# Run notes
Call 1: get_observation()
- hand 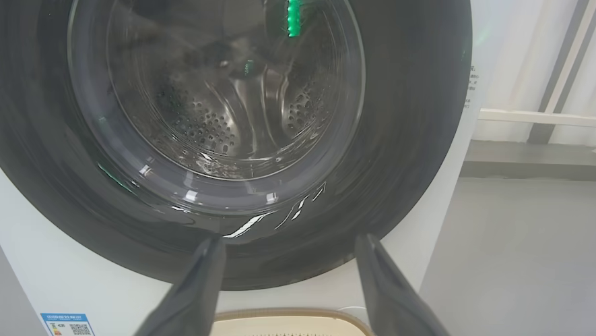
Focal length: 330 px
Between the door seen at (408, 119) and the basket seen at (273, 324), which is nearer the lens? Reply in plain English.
When the basket seen at (273, 324) and the door seen at (408, 119) are compared by distance to the camera, the closer is the door.
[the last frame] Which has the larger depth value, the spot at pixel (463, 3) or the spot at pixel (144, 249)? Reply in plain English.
Between the spot at pixel (144, 249) and the spot at pixel (463, 3), the one that lies farther from the camera is the spot at pixel (144, 249).
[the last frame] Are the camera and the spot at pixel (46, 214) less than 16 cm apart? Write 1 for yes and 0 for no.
0
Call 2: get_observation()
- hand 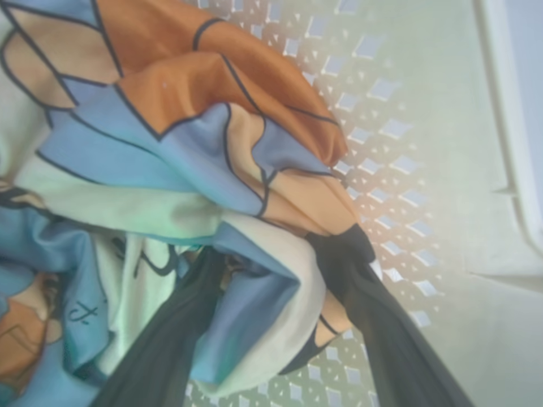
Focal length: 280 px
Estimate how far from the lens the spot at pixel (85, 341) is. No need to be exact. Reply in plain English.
The distance from the camera to the spot at pixel (85, 341) is 9 cm.
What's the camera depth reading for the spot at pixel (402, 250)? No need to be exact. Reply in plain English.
The camera sees the spot at pixel (402, 250) at a depth of 11 cm.
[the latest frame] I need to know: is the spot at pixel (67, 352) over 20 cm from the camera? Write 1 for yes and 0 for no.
0
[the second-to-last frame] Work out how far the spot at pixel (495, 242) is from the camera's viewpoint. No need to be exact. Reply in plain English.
The depth of the spot at pixel (495, 242) is 94 cm.
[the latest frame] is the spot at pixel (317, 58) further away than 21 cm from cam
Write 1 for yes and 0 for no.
0
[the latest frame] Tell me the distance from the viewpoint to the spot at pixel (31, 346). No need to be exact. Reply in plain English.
The depth of the spot at pixel (31, 346) is 9 cm.
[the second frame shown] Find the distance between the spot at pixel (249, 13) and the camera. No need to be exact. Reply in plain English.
From where the picture was taken, the spot at pixel (249, 13) is about 10 cm away.
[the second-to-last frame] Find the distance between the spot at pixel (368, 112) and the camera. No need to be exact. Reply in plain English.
Seen from the camera, the spot at pixel (368, 112) lies at a depth of 36 cm.
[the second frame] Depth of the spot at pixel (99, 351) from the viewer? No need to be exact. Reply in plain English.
The spot at pixel (99, 351) sits 10 cm from the camera.
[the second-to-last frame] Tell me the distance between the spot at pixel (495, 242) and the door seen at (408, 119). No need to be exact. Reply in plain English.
Straight-line distance, the spot at pixel (495, 242) to the door seen at (408, 119): 80 cm.
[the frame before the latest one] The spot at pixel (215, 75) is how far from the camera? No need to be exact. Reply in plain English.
By my estimate, the spot at pixel (215, 75) is 39 cm from the camera.
